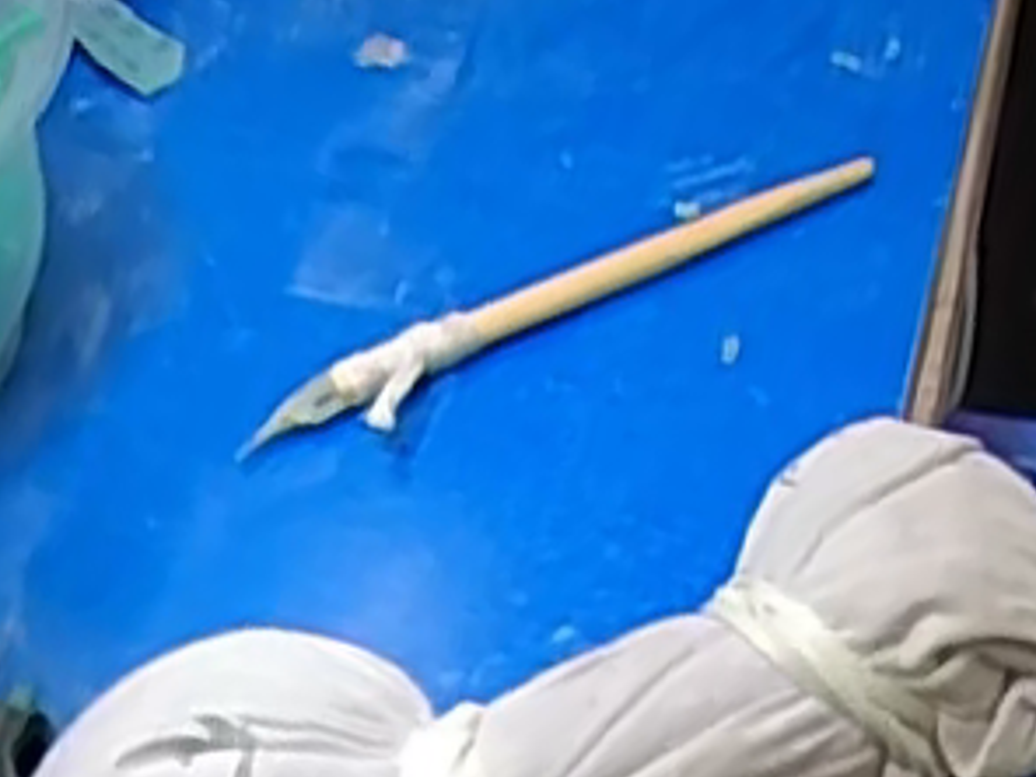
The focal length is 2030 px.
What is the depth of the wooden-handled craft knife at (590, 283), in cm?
34.3
